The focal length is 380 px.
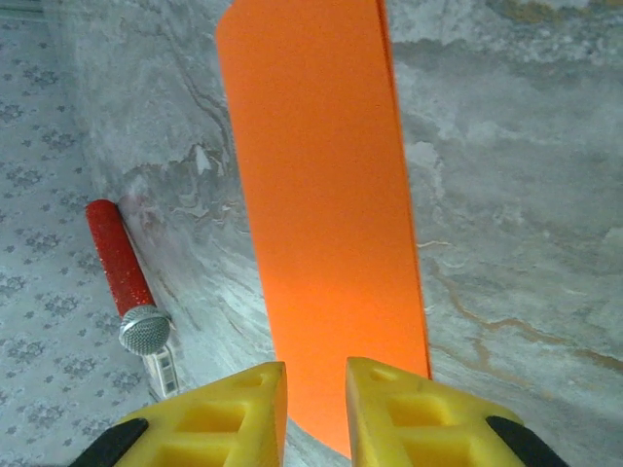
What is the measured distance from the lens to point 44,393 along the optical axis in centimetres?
63.7

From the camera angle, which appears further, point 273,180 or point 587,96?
point 273,180

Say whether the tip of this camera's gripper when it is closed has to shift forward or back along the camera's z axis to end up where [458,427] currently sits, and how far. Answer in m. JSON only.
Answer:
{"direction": "back", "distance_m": 0.032}

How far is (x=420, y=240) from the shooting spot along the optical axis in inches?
4.54

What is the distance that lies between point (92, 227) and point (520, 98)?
1.680 ft

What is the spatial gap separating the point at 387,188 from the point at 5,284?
733 mm

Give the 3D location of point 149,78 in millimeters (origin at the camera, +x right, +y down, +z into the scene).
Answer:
(-122, -117, 283)

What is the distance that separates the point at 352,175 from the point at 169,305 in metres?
0.341

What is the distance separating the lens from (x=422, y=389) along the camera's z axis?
0.073 metres

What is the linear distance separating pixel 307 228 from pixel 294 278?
3.1 cm

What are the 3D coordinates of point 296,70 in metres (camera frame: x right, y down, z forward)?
(-0.006, -0.059, 0.136)

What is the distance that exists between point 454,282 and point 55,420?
0.780 meters

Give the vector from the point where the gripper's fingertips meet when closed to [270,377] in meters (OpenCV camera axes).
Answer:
(-0.010, -0.005, -0.013)

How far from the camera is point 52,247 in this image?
656 mm

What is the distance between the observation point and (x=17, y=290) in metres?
0.625

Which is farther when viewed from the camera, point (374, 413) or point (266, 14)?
point (266, 14)

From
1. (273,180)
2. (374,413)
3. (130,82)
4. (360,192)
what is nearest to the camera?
(374,413)

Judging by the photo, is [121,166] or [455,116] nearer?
[455,116]

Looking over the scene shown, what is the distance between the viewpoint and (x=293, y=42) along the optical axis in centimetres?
13.2

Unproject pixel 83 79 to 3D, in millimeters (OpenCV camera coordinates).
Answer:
(-307, -207, 503)

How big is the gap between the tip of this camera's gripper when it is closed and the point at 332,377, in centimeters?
8.7

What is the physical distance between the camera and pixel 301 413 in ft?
0.690

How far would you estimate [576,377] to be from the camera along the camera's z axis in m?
0.088

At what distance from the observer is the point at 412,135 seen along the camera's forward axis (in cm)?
10.8

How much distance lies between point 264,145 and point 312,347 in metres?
0.098

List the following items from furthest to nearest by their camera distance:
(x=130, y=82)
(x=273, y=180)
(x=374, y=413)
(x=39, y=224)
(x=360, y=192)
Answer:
(x=39, y=224) > (x=130, y=82) > (x=273, y=180) > (x=360, y=192) > (x=374, y=413)

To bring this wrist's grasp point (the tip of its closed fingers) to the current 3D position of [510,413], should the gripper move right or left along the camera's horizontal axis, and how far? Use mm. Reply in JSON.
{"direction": "right", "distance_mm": 33}
